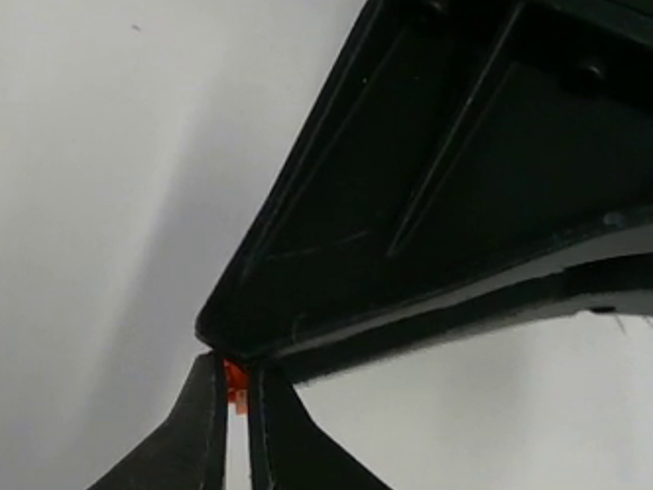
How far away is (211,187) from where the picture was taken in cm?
31.9

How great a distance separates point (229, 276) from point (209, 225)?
175mm

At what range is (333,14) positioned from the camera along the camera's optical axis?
1.275ft

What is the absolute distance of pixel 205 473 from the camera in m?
0.09

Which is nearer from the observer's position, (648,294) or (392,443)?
(648,294)

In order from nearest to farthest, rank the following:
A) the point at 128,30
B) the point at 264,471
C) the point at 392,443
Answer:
the point at 264,471, the point at 392,443, the point at 128,30

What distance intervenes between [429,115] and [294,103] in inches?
8.67

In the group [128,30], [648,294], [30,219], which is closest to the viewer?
[648,294]

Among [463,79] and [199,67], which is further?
[199,67]

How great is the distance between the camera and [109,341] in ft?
0.90

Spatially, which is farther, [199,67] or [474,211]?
[199,67]

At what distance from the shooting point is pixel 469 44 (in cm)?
14.3

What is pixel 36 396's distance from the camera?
25.5cm

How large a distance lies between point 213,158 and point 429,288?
206mm

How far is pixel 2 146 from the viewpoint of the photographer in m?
0.29

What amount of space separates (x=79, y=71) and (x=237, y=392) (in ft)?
0.74

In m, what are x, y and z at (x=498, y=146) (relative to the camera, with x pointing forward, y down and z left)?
(0.138, -0.017, -0.029)

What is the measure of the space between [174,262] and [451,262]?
0.596 feet

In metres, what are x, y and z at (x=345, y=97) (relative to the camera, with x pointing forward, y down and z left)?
(0.142, -0.027, -0.003)

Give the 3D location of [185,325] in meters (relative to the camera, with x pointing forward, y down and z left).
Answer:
(0.289, 0.030, 0.053)

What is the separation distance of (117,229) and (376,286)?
0.18m

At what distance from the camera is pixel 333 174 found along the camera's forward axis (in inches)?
5.53

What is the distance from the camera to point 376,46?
14.2 centimetres
